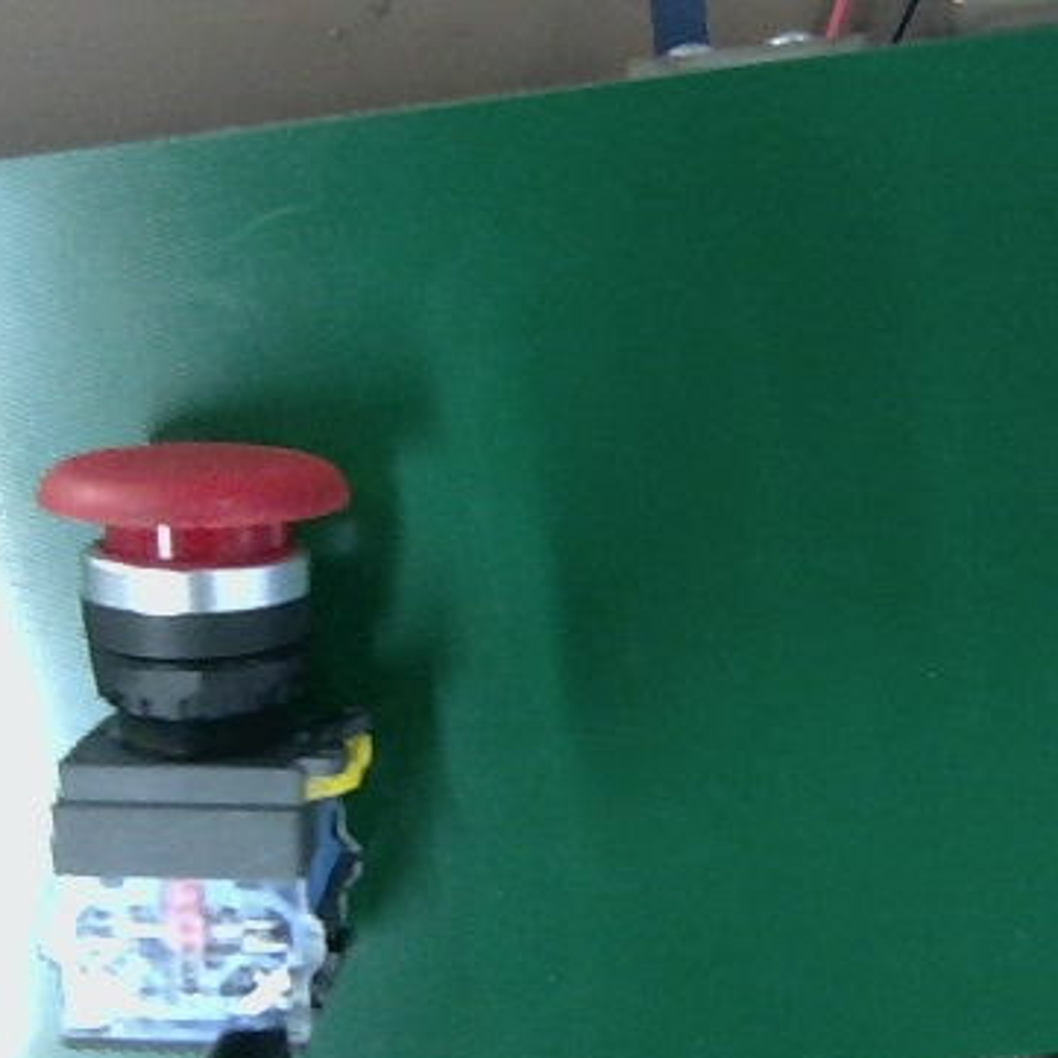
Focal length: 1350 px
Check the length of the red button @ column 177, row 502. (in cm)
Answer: 3.8 centimeters.
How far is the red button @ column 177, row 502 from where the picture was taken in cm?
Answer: 17.0 centimeters.
